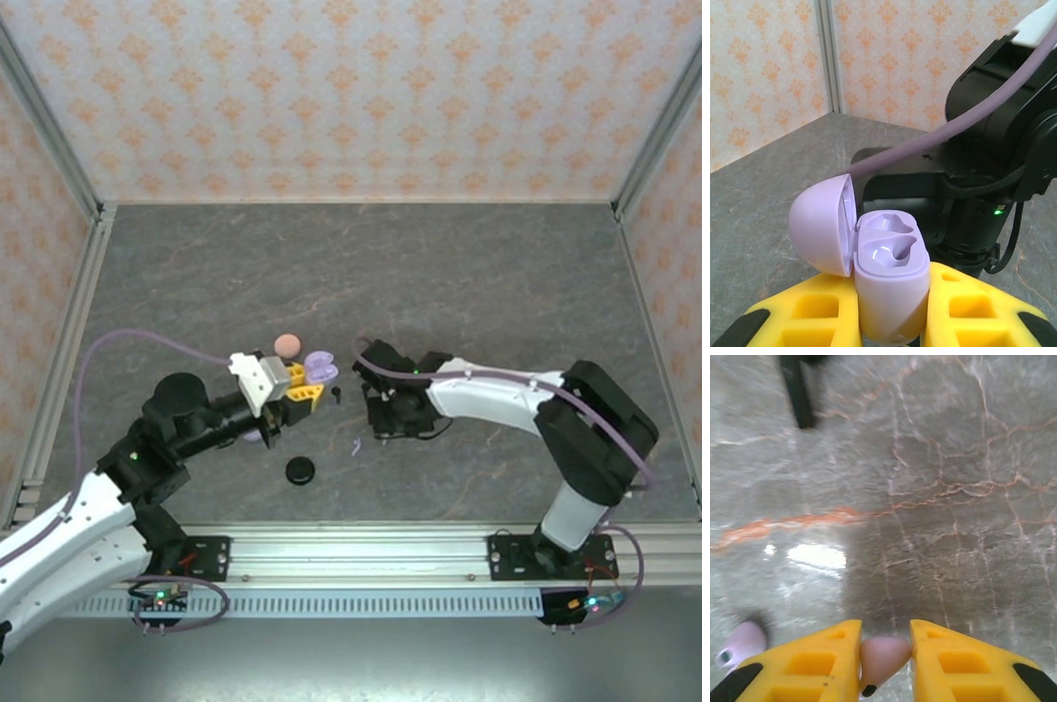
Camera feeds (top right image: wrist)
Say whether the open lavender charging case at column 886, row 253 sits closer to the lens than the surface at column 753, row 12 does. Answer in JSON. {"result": true}
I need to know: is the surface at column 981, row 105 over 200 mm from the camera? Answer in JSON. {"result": false}
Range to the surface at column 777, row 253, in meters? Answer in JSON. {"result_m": 0.426}
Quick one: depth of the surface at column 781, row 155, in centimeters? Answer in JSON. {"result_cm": 68.0}
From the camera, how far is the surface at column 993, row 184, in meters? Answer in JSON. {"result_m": 0.166}
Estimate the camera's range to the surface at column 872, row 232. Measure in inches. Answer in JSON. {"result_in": 3.3}
